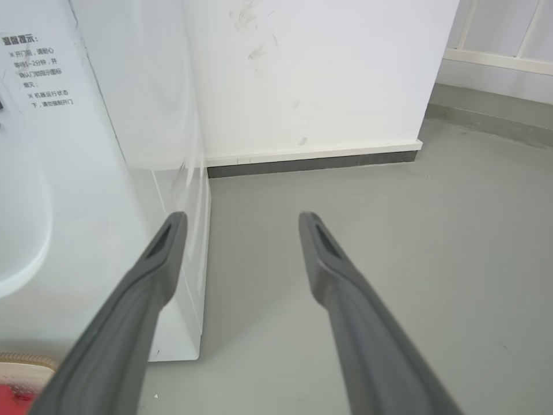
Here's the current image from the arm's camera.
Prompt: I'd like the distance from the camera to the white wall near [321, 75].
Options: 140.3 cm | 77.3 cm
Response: 77.3 cm

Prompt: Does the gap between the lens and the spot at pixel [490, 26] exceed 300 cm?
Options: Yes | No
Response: No

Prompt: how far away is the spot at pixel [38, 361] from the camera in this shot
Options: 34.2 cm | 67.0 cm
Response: 34.2 cm

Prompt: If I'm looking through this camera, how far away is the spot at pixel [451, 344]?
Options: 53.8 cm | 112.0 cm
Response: 53.8 cm

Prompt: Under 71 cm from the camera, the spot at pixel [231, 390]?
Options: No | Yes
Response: Yes

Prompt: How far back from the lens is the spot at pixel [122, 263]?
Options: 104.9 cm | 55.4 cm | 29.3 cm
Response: 29.3 cm

